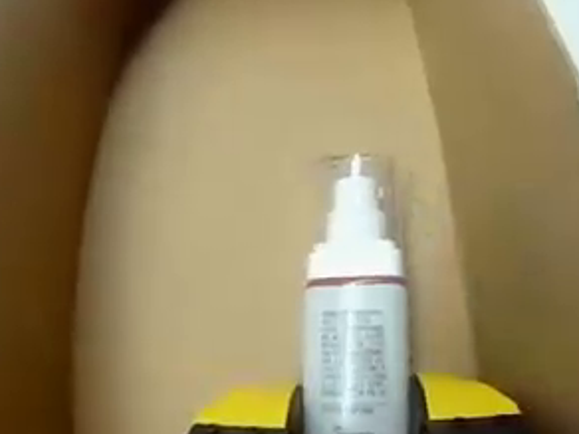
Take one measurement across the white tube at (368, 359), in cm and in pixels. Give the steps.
Real size ~ 2.7 cm
Opposite edges: (303, 359), (407, 360)
Apparent size = sqrt((407 - 303)**2 + (360 - 359)**2) = 104 px
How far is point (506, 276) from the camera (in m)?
0.104
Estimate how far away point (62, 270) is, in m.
0.129
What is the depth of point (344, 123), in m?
0.163
